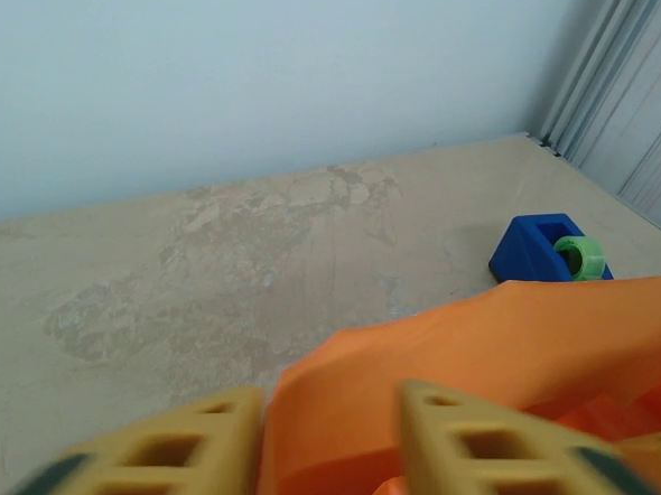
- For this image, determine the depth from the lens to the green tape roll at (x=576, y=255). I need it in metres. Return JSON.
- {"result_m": 0.366}
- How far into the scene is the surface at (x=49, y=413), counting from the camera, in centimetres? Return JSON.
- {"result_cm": 28.4}
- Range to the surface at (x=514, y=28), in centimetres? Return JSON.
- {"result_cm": 61.3}
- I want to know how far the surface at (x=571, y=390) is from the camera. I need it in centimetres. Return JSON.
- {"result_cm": 15.1}
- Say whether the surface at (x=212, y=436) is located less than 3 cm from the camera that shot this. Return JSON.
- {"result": false}
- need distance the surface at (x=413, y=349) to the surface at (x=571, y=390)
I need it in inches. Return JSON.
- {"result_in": 3.0}
